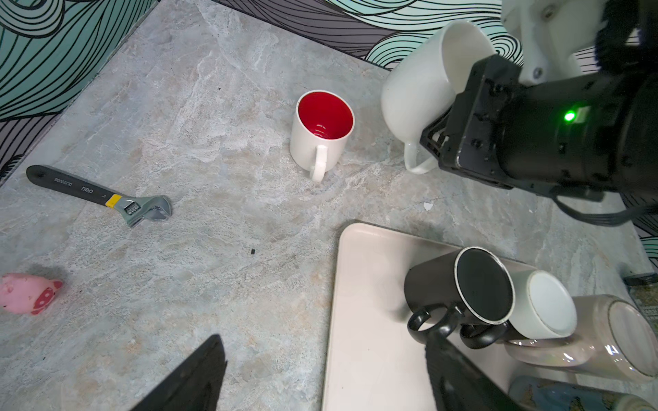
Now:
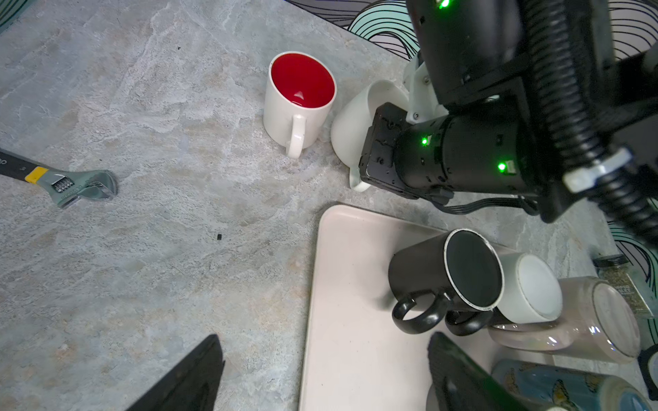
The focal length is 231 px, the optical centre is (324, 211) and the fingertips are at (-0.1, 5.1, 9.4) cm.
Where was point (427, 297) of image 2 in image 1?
[440, 310]
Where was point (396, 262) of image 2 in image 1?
[411, 276]
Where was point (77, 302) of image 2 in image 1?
[142, 305]
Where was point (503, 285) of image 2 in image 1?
[514, 300]
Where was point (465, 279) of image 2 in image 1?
[475, 294]
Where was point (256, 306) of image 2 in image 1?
[284, 313]
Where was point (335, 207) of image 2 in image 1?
[354, 225]
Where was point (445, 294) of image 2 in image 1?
[456, 307]
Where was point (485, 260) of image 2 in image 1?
[495, 276]
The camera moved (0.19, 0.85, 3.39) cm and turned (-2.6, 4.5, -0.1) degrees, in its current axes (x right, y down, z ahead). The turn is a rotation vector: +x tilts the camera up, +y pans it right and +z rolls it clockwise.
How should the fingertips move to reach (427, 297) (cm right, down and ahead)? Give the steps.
In image 1: (440, 310)
Lens distortion: small
Without the rotation = (440, 310) rotated by (2.6, -4.5, 0.1) degrees = (416, 295)
Parallax in x = 416 - 427 = -11 px
Pixels from centre = 416 - 324 = 92 px
Depth = (focal length * move right - pixels from centre * move ahead) / parallax = (231 * 0.19 - 92 * 3.39) / (-11) = (43.89 - 311.88) / (-11) = -267.99 / (-11) = 24.4 cm
Right of the camera ≈ 10.9 cm
Down from the camera ≈ 8.5 cm
From the fingertips = (right, down, depth) - fingertips = (10.9, 8.5, 24.4) - (-0.1, 5.1, 9.4) = (11.0, 3.4, 15.0) cm
Would closing now pinch that exact spot? no
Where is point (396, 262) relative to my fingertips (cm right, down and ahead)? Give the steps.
In image 1: (411, 276)
Lens distortion: small
Without the rotation = (411, 276) rotated by (2.6, -4.5, 0.1) degrees = (390, 263)
Parallax in x = 390 - 396 = -6 px, too small to triangulate
Depth by eye ≈ 30.4 cm
Right of the camera ≈ 9.5 cm
Down from the camera ≈ 6.2 cm
From the fingertips = (right, down, depth) - fingertips = (9.5, 6.2, 30.4) - (-0.1, 5.1, 9.4) = (9.6, 1.1, 21.0) cm
Would closing now pinch that exact spot? no
